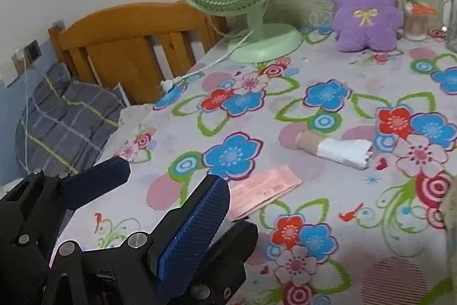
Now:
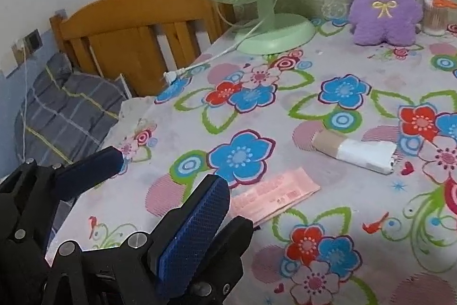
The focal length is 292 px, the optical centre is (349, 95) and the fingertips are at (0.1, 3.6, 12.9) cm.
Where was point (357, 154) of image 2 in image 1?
[336, 151]
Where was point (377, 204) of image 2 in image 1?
[353, 195]
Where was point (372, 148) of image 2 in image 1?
[350, 146]
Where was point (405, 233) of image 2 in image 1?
[378, 221]
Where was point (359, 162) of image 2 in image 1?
[337, 159]
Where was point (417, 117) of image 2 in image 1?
[393, 117]
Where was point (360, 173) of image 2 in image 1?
[338, 169]
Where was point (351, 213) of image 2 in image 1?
[329, 204]
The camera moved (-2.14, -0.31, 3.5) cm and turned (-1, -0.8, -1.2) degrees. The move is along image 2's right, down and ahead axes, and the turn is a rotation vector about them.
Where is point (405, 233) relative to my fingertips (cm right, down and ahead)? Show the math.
In image 1: (378, 221)
Lens distortion: too large to triangulate
Estimated depth: about 24.5 cm
Right of the camera: about 5.3 cm
Down from the camera: about 12.8 cm
From the fingertips = (right, down, depth) - fingertips = (5.3, 12.8, 24.5) - (0.1, 3.6, 12.9) = (5.2, 9.2, 11.6) cm
Would the fingertips close on that exact spot? no
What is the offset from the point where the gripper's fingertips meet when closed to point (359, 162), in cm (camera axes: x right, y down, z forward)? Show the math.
In image 1: (337, 159)
Lens distortion: small
With the camera's turn undone = (337, 159) rotated by (1, 0.8, 1.2) degrees = (340, 153)
Shift in x = 340 - 359 = -19 px
Pixels from centre = 340 - 349 = -9 px
Depth = (focal length * move right - pixels from centre * move ahead) / shift = (292 * (-2.14) - (-9) * 3.5) / (-19) = (-624.88 - (-31.5)) / (-19) = -593.38 / (-19) = 31.2 cm
Right of the camera: about 1.1 cm
Down from the camera: about 7.4 cm
From the fingertips = (right, down, depth) - fingertips = (1.1, 7.4, 31.2) - (0.1, 3.6, 12.9) = (1.0, 3.8, 18.3) cm
Would the fingertips close on that exact spot? no
